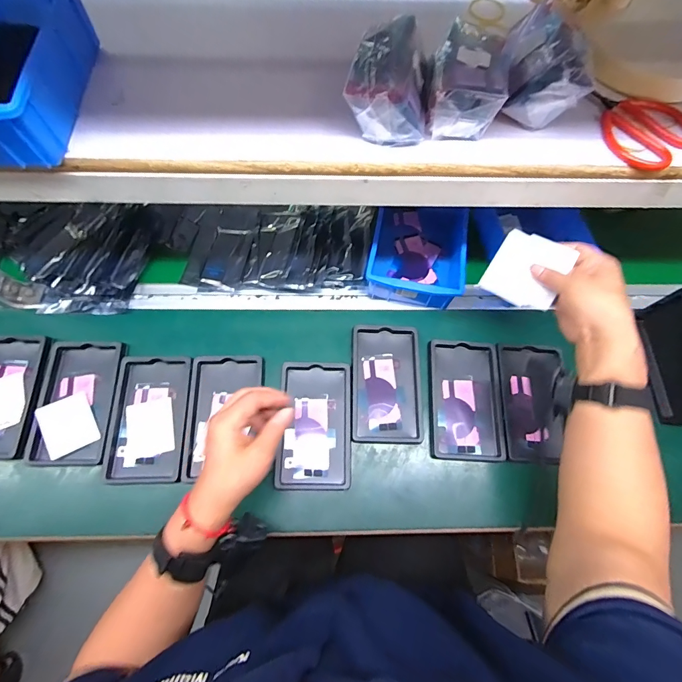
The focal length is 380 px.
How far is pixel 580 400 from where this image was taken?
0.39 meters

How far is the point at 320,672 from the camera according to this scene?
24.9 centimetres

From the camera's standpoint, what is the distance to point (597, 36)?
1.465 feet

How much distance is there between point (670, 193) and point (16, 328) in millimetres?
841

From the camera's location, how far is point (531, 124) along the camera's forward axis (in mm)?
377

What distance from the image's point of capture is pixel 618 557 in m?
0.33

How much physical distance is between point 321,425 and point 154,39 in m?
0.50

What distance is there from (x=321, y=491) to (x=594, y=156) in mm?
470

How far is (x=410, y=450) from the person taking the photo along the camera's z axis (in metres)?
0.49

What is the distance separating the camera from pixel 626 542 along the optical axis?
13.29 inches

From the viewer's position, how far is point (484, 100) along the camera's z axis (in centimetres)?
33.4

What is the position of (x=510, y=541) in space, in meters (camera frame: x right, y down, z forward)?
(0.377, 0.445, 0.833)

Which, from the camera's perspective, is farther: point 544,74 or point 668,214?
point 668,214

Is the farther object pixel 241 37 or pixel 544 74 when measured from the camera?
pixel 241 37

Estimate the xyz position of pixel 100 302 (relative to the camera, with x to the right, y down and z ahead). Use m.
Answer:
(-0.345, -0.055, 0.539)

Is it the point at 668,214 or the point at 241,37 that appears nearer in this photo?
the point at 241,37

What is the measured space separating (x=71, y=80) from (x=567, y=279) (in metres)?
0.53

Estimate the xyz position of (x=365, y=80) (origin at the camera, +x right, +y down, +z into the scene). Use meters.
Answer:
(0.021, -0.223, 0.322)

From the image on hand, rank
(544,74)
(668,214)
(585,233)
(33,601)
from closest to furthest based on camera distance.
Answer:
(544,74)
(585,233)
(668,214)
(33,601)

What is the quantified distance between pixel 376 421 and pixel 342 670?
0.27 meters

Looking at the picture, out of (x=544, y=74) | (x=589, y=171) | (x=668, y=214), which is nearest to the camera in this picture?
(x=544, y=74)

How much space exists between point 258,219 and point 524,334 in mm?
449

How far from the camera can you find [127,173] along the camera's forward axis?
13.92 inches
